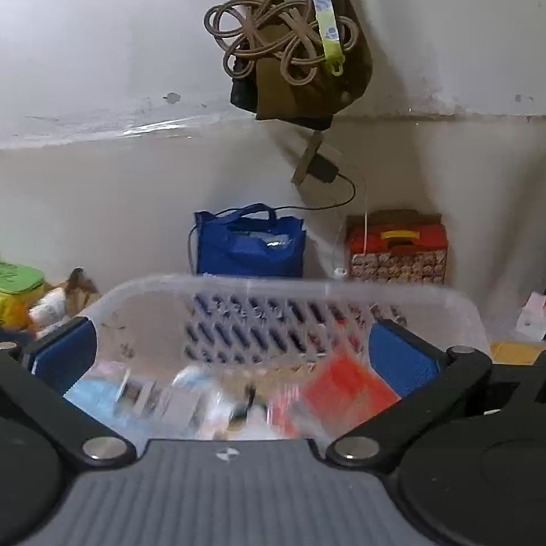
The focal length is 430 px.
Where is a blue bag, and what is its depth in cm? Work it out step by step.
Position in the image: (237, 244)
Edge pixels: (198, 239), (305, 241)
Span in the image = √((305 - 198)² + (241 - 239)²) = 107 px
Real span ≈ 24.0 cm
Depth = focal length × real span / span in the image = 430 × 24.0 / 107 = 96.4 cm
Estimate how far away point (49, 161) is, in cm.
106.9
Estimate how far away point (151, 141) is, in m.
1.033
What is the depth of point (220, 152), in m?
1.025
